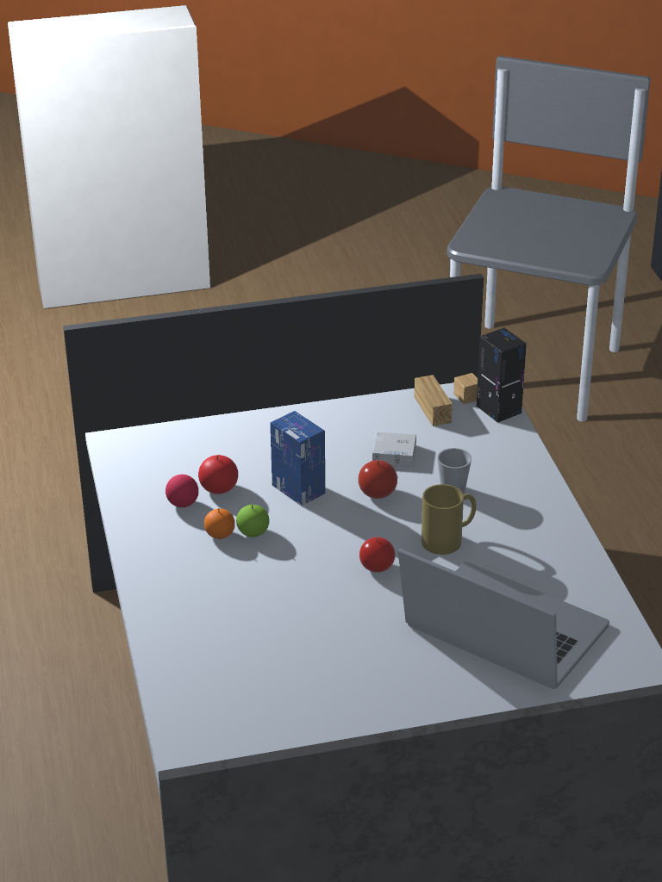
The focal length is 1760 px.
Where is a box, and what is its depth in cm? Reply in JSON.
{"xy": [297, 457], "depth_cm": 347.7}
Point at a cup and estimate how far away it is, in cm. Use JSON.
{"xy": [454, 467], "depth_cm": 350.5}
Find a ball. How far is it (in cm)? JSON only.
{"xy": [182, 490], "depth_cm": 349.5}
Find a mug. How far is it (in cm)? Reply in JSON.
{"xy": [444, 518], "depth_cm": 336.0}
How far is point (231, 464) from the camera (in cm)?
354.6
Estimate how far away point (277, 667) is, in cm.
315.4
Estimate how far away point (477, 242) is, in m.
4.745
